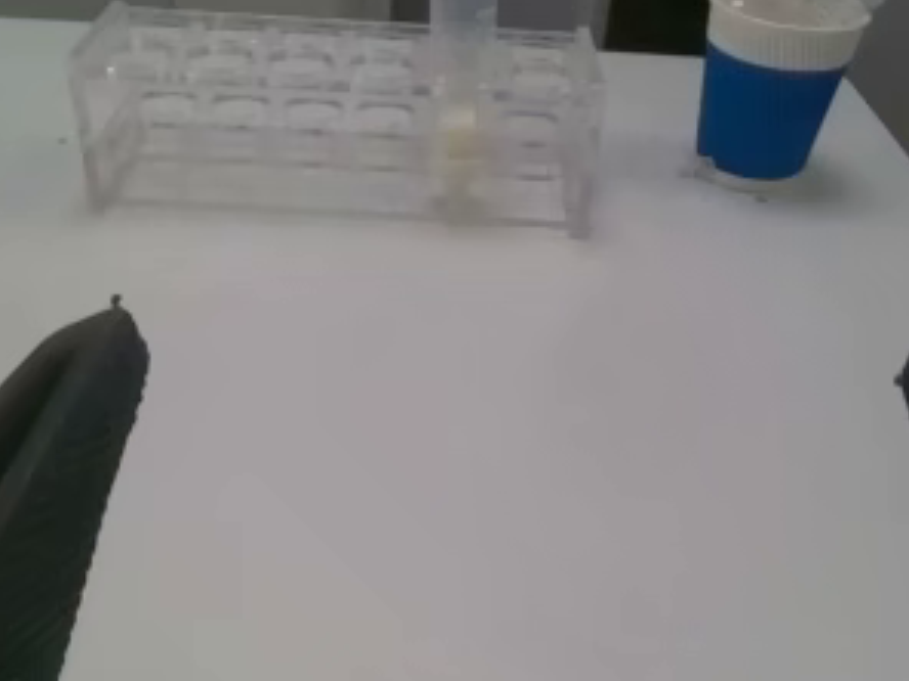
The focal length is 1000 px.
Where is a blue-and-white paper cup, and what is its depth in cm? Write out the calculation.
Position in the image: (787, 32)
Opposite edges: (703, 76), (837, 88)
Apparent size = √((837 − 703)² + (88 − 76)²) = 135 px
Actual size ≈ 6.5 cm
Depth = focal length × actual size ÷ apparent size = 1000 × 6.5 ÷ 135 = 48.1 cm
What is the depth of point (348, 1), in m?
1.085
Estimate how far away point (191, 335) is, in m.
0.405
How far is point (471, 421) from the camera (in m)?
0.374
